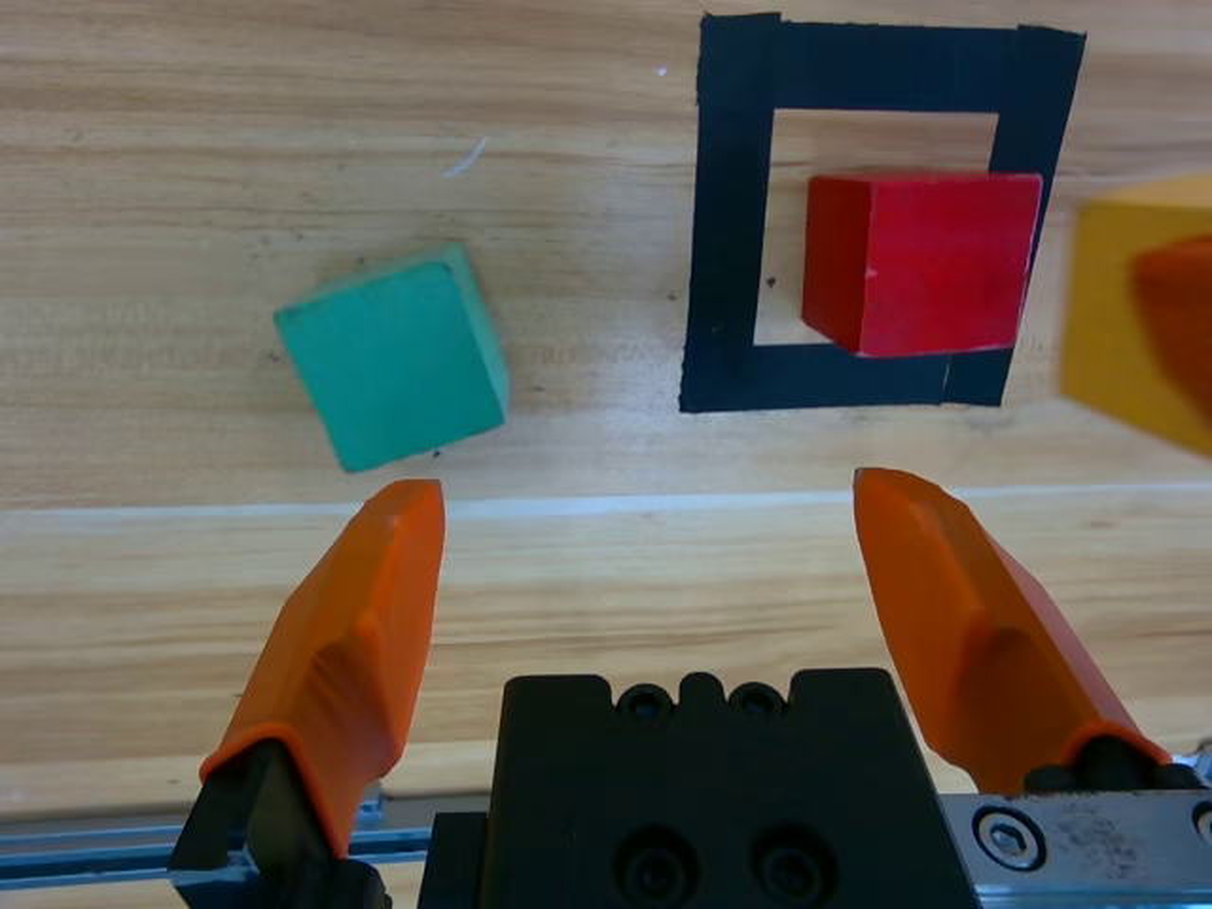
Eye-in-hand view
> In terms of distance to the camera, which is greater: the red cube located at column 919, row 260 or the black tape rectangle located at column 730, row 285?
The black tape rectangle
